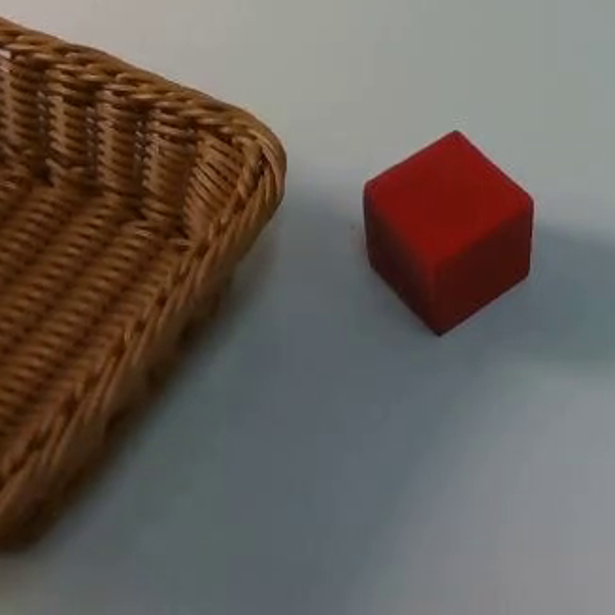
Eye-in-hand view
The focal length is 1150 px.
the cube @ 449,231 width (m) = 0.070
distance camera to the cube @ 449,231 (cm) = 44.1
